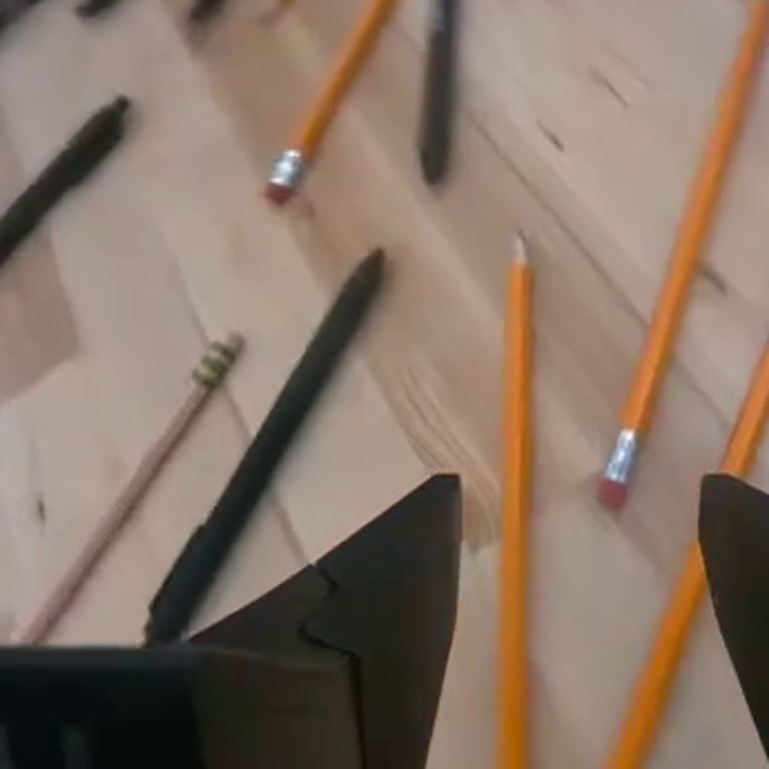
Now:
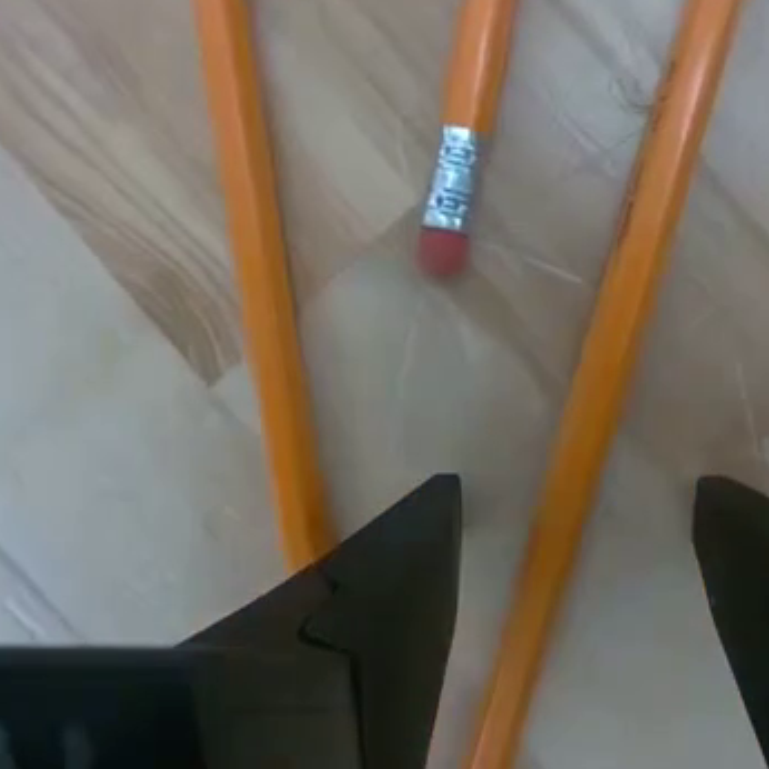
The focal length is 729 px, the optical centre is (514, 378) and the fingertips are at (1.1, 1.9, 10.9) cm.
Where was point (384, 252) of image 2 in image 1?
[580, 492]
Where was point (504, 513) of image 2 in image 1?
[629, 662]
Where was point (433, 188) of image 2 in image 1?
[611, 460]
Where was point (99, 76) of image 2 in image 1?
[451, 391]
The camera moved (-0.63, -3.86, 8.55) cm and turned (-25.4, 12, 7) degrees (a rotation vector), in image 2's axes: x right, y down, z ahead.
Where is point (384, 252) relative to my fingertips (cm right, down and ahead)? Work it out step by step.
Match in image 1: (580, 492)
Lens distortion: small
With the camera's turn undone = (580, 492) rotated by (25.4, -12, -7) degrees = (417, 162)
Shift in y = 162 − 252 = -90 px
Pixels from centre = 162 − 378 = -216 px
Depth = (focal length × move down − pixels from centre × move ahead) / shift = (729 × (-3.86) − (-216) × 8.55) / (-90) = (-2813.94 − (-1846.8)) / (-90) = -967.14 / (-90) = 10.7 cm
Right of the camera = (x − centre x) × depth / focal length = (384 − 514) × 10.7 / 729 = -1.9 cm
Down from the camera = (y − centre y) × depth / focal length = (252 − 378) × 10.7 / 729 = -1.8 cm
From the fingertips = (right, down, depth) − fingertips = (-1.9, -1.8, 10.7) − (1.1, 1.9, 10.9) = (-3.0, -3.7, -0.2) cm
Between the fingers? no
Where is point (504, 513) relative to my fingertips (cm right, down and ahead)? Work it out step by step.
Match in image 1: (629, 662)
Lens distortion: small
With the camera's turn undone = (629, 662) rotated by (25.4, -12, -7) degrees = (483, 318)
Shift in y = 318 − 513 = -195 px
Pixels from centre = 318 − 378 = -60 px
Depth = (focal length × move down − pixels from centre × move ahead) / shift = (729 × (-3.86) − (-60) × 8.55) / (-195) = (-2813.94 − (-513)) / (-195) = -2300.94 / (-195) = 11.8 cm
Right of the camera = (x − centre x) × depth / focal length = (504 − 514) × 11.8 / 729 = -0.2 cm
Down from the camera = (y − centre y) × depth / focal length = (513 − 378) × 11.8 / 729 = 2.2 cm
From the fingertips = (right, down, depth) − fingertips = (-0.2, 2.2, 11.8) − (1.1, 1.9, 10.9) = (-1.3, 0.3, 0.9) cm
Between the fingers? maybe
